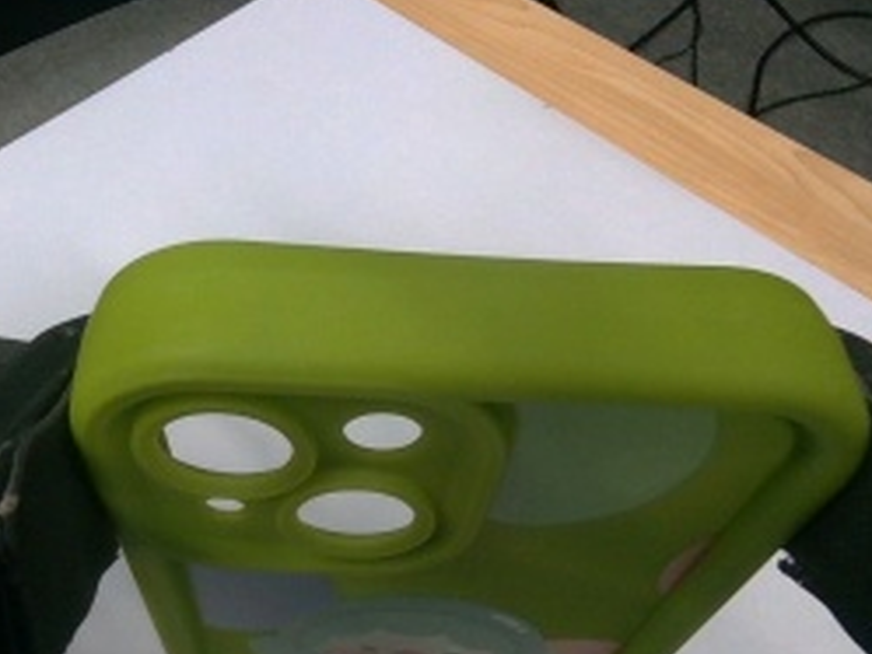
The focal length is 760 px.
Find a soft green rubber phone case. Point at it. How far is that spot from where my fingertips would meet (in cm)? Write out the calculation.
Where the fingertips would meet: pixel (419, 353), depth ≈ 11.2 cm
Soft green rubber phone case: pixel (457, 463), depth ≈ 7.5 cm
Forward = object depth - fingertip depth = 7.5 - 11.2 = -3.7 cm
Right of the fingertips ≈ 0.1 cm
Down from the fingertips ≈ 0.9 cm
Distance = √(forward² + right² + down²) = √((-3.7)² + 0.1² + 0.9²) = 3.8 cm
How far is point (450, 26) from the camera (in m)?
0.513
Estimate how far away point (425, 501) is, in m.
0.079
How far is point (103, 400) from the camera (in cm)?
6.7
